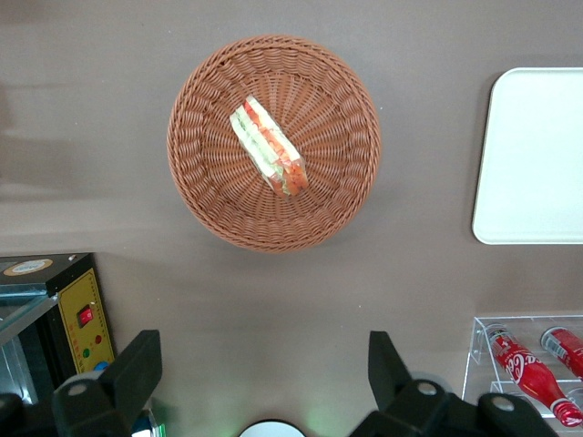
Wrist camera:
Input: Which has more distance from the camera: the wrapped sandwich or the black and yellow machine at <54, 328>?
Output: the black and yellow machine
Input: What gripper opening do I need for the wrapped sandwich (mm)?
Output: 49mm
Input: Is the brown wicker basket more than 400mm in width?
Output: no
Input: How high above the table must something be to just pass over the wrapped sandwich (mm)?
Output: 137mm
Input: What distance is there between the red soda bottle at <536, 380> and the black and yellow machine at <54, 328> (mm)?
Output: 688mm
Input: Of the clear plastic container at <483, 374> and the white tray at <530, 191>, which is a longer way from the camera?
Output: the clear plastic container
